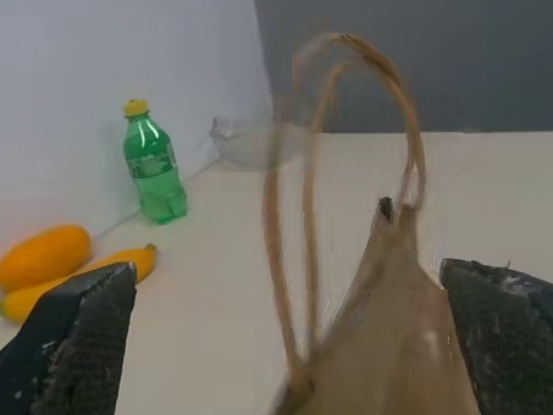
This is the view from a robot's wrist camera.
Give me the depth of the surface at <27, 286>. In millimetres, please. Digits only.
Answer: 516
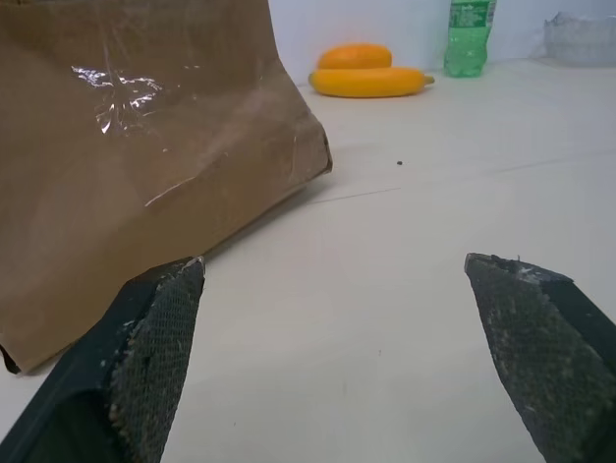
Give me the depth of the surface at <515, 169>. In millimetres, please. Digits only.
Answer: 293
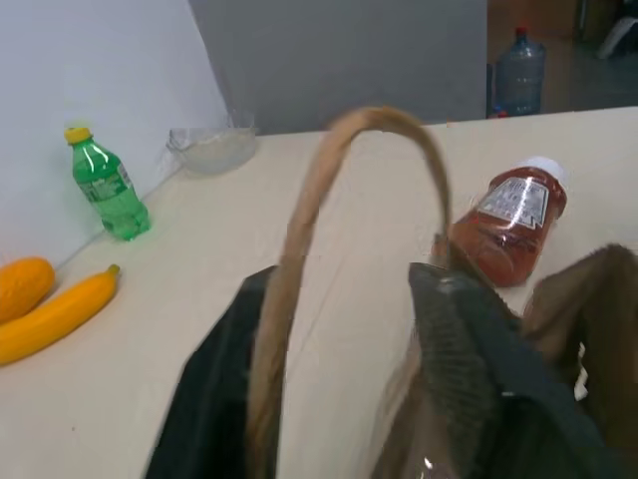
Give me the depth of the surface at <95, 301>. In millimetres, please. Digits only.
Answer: 432
